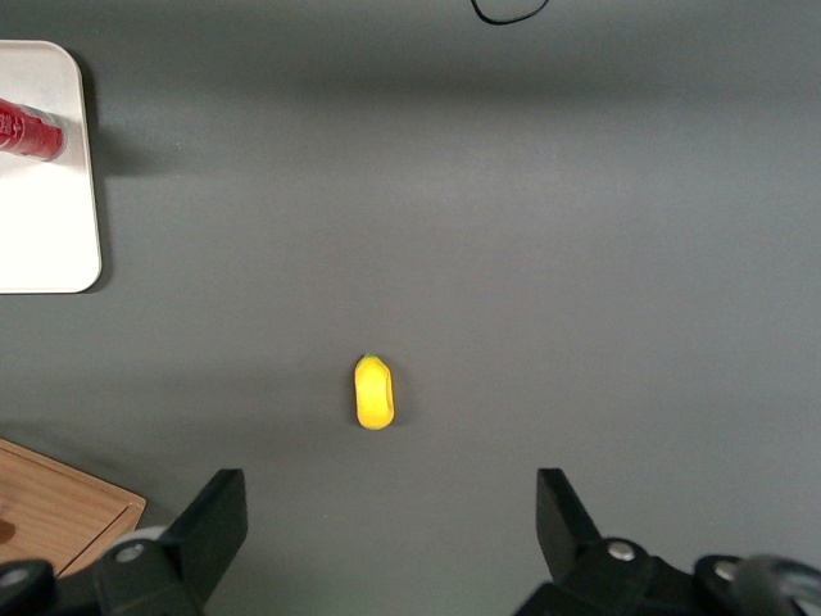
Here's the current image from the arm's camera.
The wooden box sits fifty-two centimetres from the camera.
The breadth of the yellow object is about four centimetres.
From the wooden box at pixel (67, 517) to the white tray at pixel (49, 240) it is thirty-one centimetres.
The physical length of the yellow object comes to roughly nine centimetres.
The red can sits forty-eight centimetres from the camera.
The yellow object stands five centimetres high.
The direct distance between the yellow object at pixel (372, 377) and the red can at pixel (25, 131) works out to forty-three centimetres.
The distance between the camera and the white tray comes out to fifty-five centimetres.
